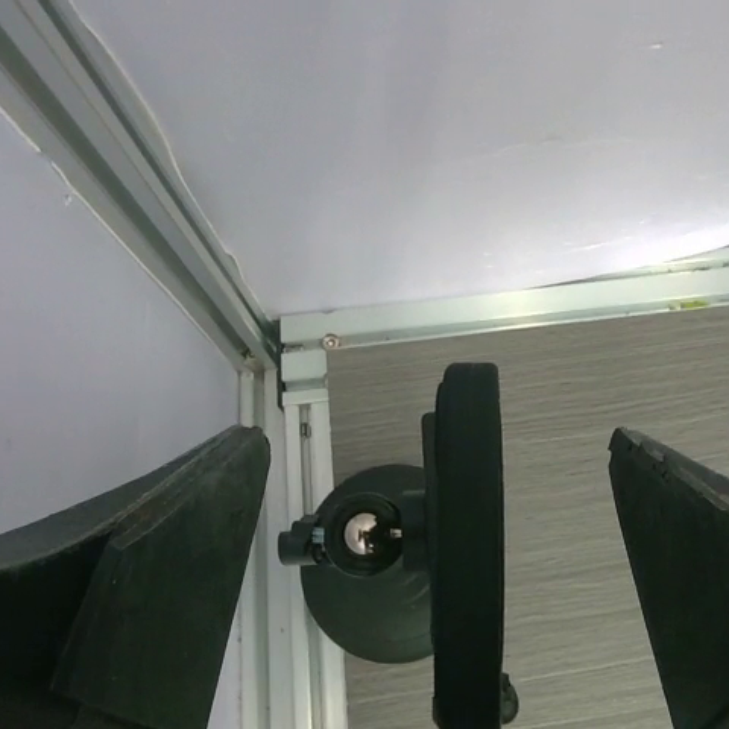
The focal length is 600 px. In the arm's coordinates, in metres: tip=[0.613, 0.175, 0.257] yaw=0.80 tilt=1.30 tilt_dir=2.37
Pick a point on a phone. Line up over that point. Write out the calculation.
Phone: at (468, 549)
Spot straight below the gripper: (437, 440)
Gap right in the image: about 0.007 m
Gap up in the image: about -0.028 m
Image right, in the arm's axes = (cos(yaw), sin(yaw)) = (cos(0.80), sin(0.80)) = (0.697, 0.717)
Image up, in the arm's axes = (-sin(yaw), cos(yaw)) = (-0.717, 0.697)
Move = gap right * image right + gap up * image up = 0.007 * (0.697, 0.717) + (-0.028) * (-0.717, 0.697) = (0.025, -0.014) m
Target = tip + move = (0.613, 0.175) + (0.025, -0.014) = (0.638, 0.161) m
Distance to move = sqrt(0.025^2 + (-0.014)^2) = 0.029 m
Lined up to begin with (within 0.02 m)? 0.029 >= 0.02, so no
